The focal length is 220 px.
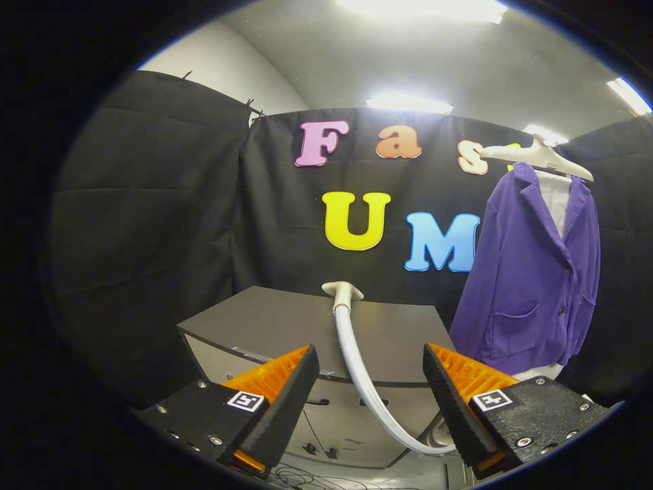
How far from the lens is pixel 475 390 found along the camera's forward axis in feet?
0.218

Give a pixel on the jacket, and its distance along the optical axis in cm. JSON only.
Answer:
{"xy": [530, 273], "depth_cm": 33.2}

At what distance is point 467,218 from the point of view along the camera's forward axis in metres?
0.919

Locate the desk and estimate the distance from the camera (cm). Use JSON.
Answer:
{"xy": [269, 319], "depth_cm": 46.5}

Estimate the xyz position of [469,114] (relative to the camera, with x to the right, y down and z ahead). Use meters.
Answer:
(1.822, -2.147, 2.103)

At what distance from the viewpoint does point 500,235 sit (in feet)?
1.225

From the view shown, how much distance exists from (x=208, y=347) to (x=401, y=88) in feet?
10.560

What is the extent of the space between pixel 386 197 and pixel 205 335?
0.963 m

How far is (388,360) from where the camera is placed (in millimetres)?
310

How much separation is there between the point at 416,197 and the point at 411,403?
0.974 meters

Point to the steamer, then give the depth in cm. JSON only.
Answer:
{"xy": [342, 292], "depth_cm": 47.2}

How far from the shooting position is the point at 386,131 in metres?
1.025

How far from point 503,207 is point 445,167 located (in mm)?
703

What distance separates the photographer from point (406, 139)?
3.286 ft

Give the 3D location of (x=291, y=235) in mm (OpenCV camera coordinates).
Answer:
(-168, -54, 1051)

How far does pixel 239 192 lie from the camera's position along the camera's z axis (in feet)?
3.383

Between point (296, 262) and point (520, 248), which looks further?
point (296, 262)

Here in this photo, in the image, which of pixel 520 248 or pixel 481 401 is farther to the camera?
pixel 520 248

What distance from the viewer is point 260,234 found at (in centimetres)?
101.3

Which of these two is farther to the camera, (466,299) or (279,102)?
(279,102)
